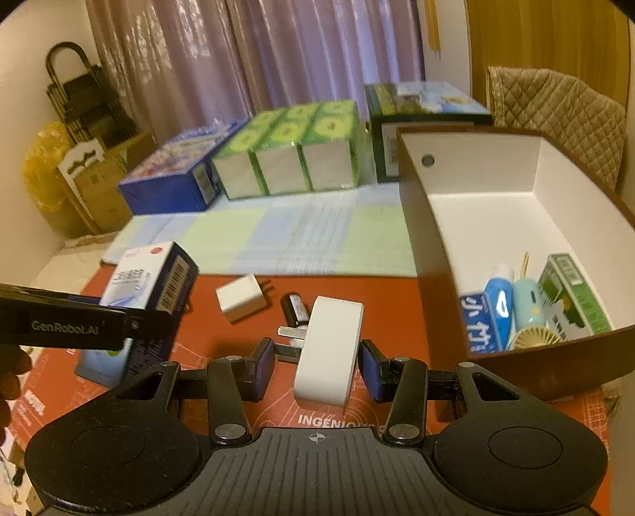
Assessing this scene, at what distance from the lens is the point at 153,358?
161 mm

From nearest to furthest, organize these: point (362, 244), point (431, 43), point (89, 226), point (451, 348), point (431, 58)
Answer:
point (451, 348)
point (362, 244)
point (431, 43)
point (431, 58)
point (89, 226)

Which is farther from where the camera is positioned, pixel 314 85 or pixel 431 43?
pixel 314 85

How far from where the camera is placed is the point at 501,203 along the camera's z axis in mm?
386

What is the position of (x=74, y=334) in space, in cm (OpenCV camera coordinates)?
(-10.6, 2.6, 9.6)

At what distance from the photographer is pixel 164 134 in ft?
5.194

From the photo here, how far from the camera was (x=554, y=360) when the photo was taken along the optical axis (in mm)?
129

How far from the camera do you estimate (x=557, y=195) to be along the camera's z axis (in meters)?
0.316

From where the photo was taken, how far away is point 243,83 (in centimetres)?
128.4

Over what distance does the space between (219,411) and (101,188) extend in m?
1.445

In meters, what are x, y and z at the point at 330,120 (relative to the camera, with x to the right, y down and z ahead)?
(0.024, -0.283, 0.492)

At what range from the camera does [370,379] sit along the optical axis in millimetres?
106

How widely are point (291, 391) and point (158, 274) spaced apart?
0.162m

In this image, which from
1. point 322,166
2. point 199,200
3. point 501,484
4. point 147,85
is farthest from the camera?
point 147,85

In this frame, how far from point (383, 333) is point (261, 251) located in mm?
209

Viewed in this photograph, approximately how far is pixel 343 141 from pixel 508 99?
392mm

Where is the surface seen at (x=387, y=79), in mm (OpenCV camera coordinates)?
(342, -949, 1187)

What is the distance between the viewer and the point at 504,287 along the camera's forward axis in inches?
10.13

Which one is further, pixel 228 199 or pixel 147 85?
pixel 147 85

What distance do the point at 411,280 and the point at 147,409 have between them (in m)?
0.310

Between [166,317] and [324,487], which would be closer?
[324,487]

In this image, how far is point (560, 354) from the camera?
0.406 feet

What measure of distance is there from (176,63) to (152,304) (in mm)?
1748
